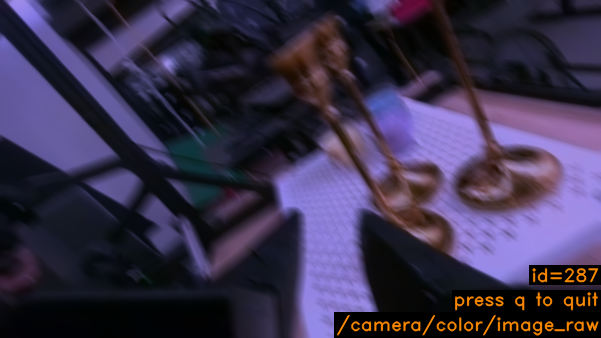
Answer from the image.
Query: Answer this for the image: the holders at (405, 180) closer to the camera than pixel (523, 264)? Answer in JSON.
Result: {"result": false}
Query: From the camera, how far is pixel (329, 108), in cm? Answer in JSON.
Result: {"result_cm": 17.5}
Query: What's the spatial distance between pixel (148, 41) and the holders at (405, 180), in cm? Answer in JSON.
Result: {"result_cm": 413.9}
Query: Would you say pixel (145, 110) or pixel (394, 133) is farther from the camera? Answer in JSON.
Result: {"result": "pixel (145, 110)"}
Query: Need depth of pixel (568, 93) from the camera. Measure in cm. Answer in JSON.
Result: {"result_cm": 47.2}
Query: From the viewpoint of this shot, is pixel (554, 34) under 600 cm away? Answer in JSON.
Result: {"result": true}
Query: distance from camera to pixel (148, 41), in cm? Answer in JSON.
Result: {"result_cm": 358.2}
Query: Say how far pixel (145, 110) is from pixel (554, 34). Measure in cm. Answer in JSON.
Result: {"result_cm": 416.1}
